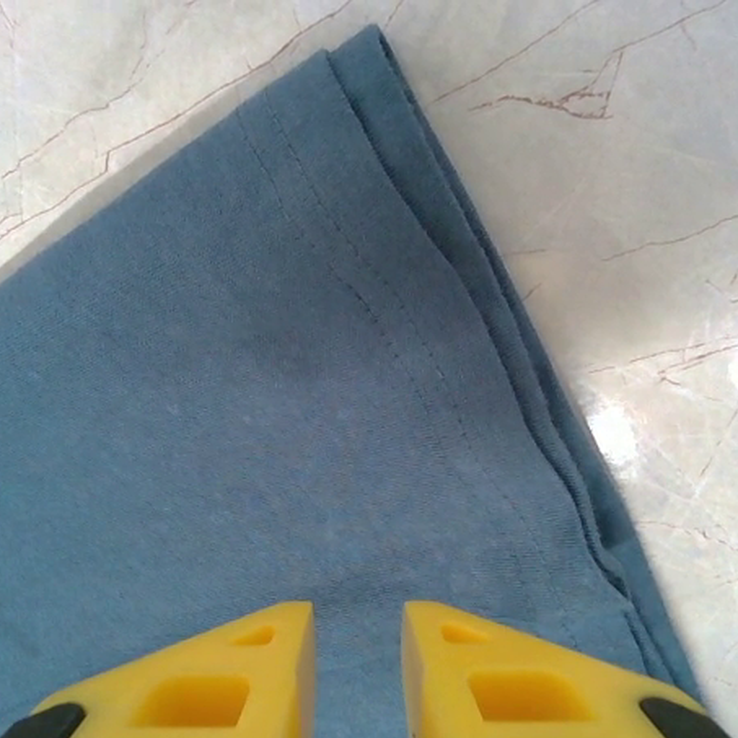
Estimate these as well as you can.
forward distance from the jaw tips along the approach axis to the fabric at (267, 386): 5.6 cm
the fabric at (267, 386) lateral offset from the fingertips: 1.8 cm left
